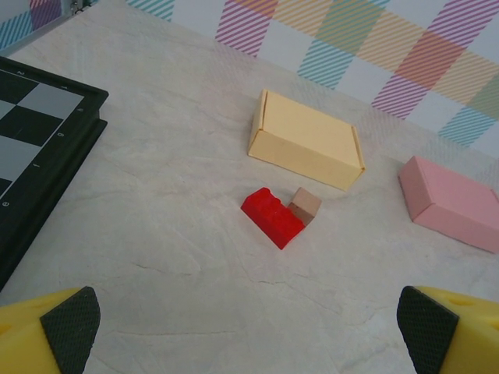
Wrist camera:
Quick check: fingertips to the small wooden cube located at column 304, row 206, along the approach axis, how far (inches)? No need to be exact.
Around 9 inches to go.
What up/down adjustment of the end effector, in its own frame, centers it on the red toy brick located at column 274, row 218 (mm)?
The up/down offset of the red toy brick located at column 274, row 218 from the tool axis, in the gripper's own frame, is 94 millimetres down.
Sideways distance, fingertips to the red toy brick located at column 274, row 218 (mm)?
Close to 30 millimetres to the right.
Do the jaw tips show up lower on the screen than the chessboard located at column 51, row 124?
Yes.
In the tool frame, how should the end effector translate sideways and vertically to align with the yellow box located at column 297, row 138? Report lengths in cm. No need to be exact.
The in-plane displacement from the gripper axis to the yellow box located at column 297, row 138 amounts to 7 centimetres to the right and 4 centimetres down.
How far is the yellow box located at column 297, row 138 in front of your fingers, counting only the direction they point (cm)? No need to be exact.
Around 31 centimetres forward.
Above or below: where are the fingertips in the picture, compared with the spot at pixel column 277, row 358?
In the picture, the fingertips are above the spot at pixel column 277, row 358.
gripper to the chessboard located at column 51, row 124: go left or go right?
Left, that's it.
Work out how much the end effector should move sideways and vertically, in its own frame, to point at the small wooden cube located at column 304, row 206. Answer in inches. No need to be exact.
The alignment correction needed for the small wooden cube located at column 304, row 206 in the gripper's own frame is 2 inches to the right and 4 inches down.
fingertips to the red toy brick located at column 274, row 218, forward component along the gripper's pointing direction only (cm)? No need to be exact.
The red toy brick located at column 274, row 218 is 20 centimetres ahead.
